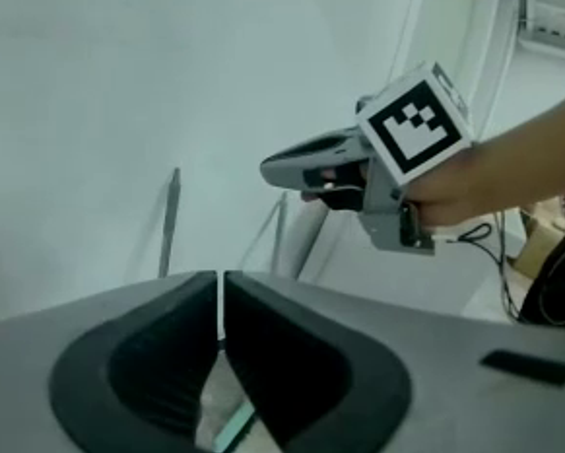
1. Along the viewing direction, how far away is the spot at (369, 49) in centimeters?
Estimated at 71.9 centimeters.
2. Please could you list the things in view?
Dark gripper jaws, a person's arm, a grey hand-held device, a marker cube, thin grey rods, dark cables and a pale wall.
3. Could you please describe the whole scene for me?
In the foreground are the dark jaws of a gripper, with a pale wall behind them and a couple of thin grey rods standing near it. On the right, a person's arm reaches in, holding a grey hand-held device with a white cube bearing a black-and-white square marker. Some dark cables and a few cluttered items can be seen at the right edge.
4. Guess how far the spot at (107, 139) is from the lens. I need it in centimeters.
The camera is 36.9 centimeters from the spot at (107, 139).
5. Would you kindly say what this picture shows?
It shows a view past a gripper's dark jaws towards a person's arm holding a grey hand-held device with a black-and-white marker cube, in front of a pale wall.
